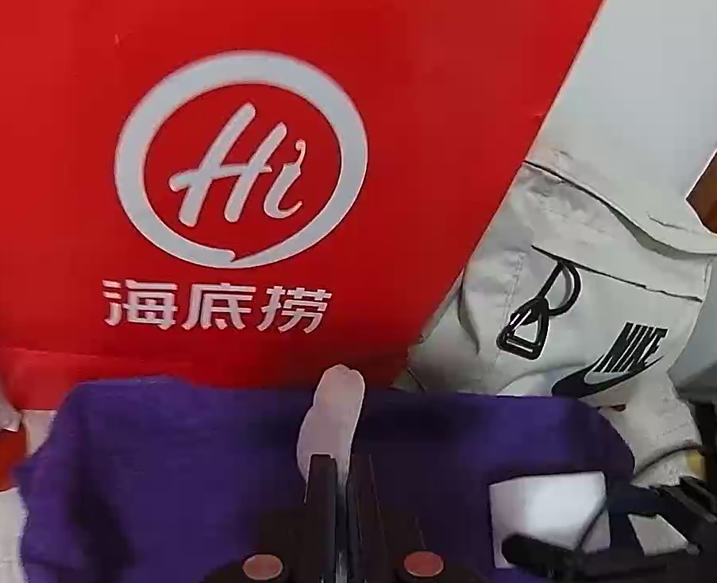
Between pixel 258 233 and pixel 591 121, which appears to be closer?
pixel 258 233

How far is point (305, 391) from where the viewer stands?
25.1 cm

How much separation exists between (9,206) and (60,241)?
0.02m

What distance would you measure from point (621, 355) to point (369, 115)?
273 mm

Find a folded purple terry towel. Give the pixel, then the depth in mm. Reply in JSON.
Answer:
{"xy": [186, 492], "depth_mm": 213}

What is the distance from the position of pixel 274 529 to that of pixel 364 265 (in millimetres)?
134

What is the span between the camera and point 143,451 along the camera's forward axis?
207 millimetres

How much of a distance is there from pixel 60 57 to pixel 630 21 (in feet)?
1.37

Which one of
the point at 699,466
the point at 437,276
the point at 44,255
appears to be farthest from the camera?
the point at 699,466

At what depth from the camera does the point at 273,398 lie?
0.782 feet

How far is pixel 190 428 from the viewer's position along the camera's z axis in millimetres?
218

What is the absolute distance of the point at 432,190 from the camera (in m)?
0.19

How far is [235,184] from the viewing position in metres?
0.16

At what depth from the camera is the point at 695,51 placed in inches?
14.49

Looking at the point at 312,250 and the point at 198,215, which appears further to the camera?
the point at 312,250

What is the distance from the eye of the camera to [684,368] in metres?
0.59

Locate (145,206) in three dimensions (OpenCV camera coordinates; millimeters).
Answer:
(-72, -30, 154)

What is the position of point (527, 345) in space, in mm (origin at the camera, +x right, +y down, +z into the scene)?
(104, 32, 286)
